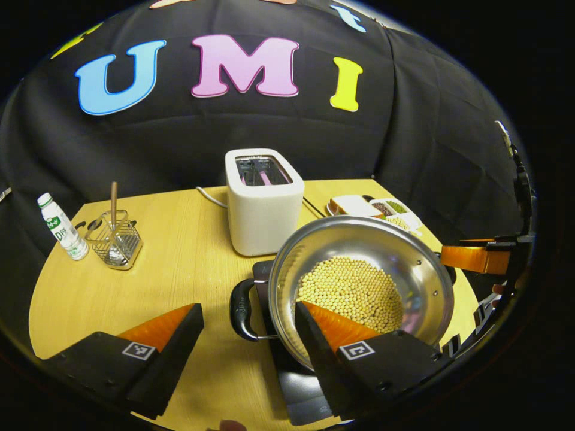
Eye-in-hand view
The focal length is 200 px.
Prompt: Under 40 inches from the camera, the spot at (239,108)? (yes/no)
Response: yes

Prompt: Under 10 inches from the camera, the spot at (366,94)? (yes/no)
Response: no

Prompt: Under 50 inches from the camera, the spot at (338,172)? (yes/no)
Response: yes

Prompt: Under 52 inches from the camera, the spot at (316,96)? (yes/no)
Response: yes

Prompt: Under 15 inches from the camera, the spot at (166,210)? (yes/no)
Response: no

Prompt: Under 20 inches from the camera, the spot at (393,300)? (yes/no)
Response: yes

